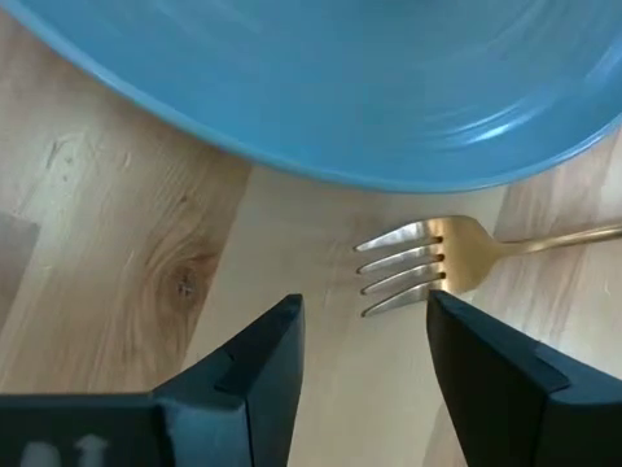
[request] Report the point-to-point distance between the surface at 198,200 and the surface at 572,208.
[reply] about 0.140 m
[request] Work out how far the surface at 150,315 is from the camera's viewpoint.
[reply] about 0.114 m
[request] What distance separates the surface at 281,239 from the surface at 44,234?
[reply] about 0.061 m
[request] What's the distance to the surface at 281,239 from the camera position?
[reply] about 0.125 m
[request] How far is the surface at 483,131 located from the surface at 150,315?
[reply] about 0.108 m
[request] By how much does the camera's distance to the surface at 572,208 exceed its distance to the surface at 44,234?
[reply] about 0.054 m
